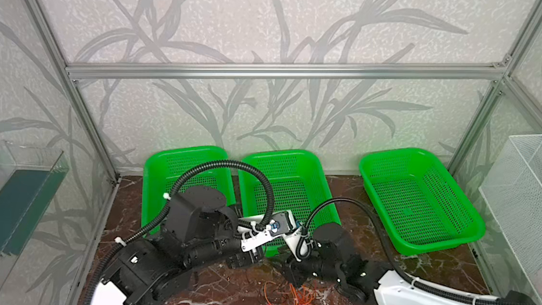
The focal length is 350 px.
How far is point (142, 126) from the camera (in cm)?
112.5
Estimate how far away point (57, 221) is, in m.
0.96
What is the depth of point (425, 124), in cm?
114.0
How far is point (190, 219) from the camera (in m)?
0.44
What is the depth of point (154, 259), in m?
0.45
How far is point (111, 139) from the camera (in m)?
1.16
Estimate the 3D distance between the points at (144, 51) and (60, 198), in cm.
46.5
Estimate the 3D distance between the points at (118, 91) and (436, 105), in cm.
95.3
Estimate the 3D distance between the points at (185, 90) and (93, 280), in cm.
73.8
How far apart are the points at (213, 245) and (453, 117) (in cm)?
95.8
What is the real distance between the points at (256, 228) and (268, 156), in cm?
70.6
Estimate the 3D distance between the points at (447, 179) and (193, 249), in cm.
93.2
